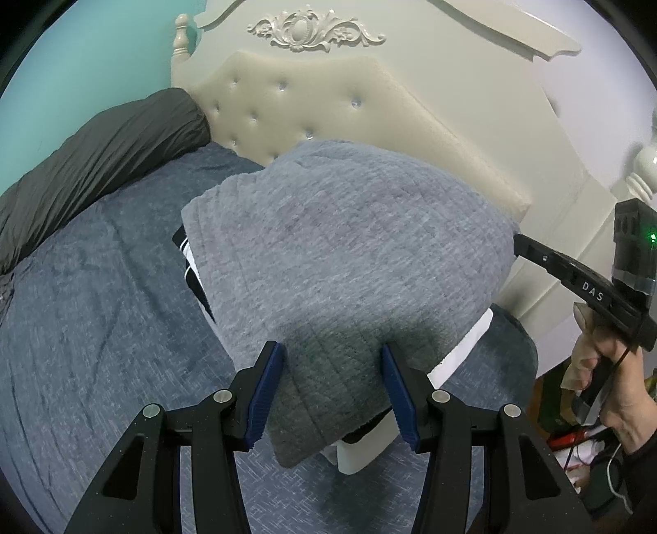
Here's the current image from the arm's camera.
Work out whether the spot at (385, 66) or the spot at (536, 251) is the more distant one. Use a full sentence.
Of the spot at (385, 66) and the spot at (536, 251), the more distant from the viewpoint is the spot at (385, 66).
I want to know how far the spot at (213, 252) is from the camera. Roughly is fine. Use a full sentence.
In camera coordinates, the spot at (213, 252) has a depth of 16 centimetres.
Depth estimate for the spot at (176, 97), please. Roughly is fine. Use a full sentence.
The distance between the camera and the spot at (176, 97) comes out to 56 centimetres.
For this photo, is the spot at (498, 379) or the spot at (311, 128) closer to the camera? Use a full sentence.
Looking at the spot at (498, 379) and the spot at (311, 128), what sits nearer the lens is the spot at (498, 379).
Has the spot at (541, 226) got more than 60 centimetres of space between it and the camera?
no
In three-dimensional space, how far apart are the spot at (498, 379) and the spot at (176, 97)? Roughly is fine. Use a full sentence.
Measured point to point, the spot at (498, 379) and the spot at (176, 97) are 112 centimetres apart.
